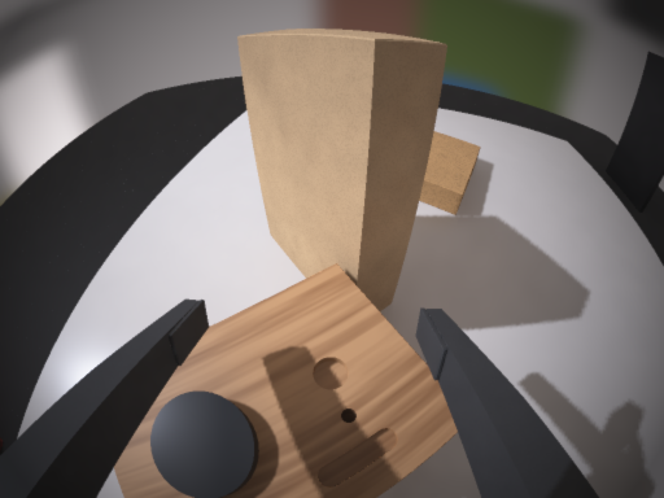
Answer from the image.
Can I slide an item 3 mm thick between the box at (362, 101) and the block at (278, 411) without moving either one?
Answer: yes
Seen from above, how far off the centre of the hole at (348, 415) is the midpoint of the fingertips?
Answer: about 39 mm
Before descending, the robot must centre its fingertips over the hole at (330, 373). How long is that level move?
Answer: about 15 mm
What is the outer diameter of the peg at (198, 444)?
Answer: about 53 mm
